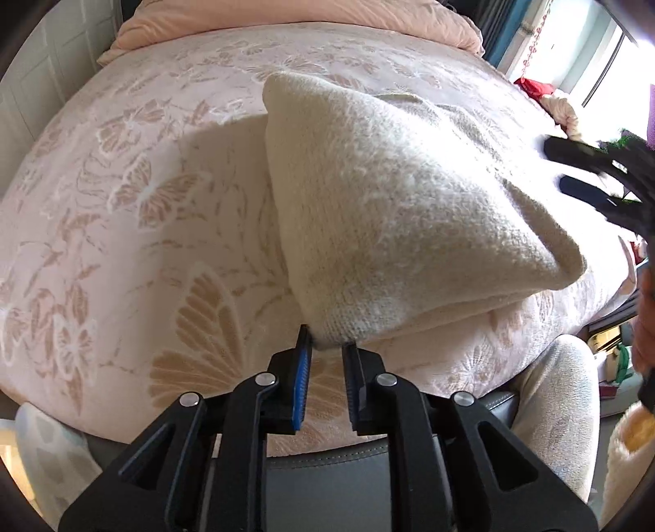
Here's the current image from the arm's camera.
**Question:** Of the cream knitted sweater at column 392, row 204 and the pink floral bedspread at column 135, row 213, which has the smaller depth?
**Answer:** cream knitted sweater

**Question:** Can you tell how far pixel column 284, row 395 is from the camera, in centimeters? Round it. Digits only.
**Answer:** 7

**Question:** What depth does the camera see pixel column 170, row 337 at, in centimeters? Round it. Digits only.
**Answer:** 14

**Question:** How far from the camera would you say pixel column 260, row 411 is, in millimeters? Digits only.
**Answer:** 65

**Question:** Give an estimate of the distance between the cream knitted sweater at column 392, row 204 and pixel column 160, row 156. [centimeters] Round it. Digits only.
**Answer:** 25

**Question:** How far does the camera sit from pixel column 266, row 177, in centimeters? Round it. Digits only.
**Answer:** 21

